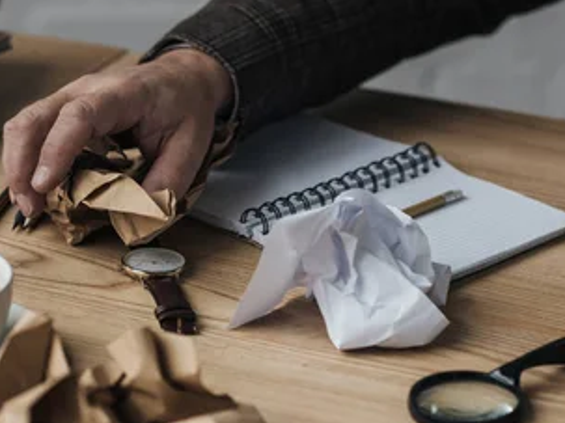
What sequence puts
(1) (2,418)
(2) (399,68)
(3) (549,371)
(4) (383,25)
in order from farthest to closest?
(2) (399,68) → (4) (383,25) → (3) (549,371) → (1) (2,418)

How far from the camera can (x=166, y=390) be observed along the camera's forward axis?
782mm

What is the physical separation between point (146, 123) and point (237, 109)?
120mm

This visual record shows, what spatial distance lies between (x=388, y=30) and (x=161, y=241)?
1.43 ft

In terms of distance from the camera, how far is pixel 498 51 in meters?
2.28

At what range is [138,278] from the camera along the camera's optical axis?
40.3 inches

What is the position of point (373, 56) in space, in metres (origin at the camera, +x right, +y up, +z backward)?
(0.09, 0.15, -1.42)

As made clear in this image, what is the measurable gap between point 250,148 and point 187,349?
1.64ft

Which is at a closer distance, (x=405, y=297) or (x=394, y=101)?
(x=405, y=297)

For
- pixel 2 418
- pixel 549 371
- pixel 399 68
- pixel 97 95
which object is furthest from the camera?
pixel 399 68

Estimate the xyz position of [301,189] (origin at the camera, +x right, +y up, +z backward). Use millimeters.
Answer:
(15, 18, -1175)

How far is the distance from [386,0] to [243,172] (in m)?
0.30

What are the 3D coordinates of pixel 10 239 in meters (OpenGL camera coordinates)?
(-0.21, -0.02, -1.09)

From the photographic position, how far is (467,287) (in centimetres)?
104

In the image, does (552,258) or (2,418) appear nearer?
(2,418)

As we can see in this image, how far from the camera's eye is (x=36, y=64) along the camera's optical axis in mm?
1511

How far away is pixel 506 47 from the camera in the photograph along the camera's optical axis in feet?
7.46

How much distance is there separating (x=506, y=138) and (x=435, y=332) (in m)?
0.42

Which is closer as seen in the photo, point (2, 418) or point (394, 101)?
point (2, 418)

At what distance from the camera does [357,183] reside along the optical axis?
3.86 feet

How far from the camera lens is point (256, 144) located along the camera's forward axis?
128 centimetres

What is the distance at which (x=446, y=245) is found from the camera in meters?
1.09

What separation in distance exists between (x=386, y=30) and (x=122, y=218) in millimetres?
466
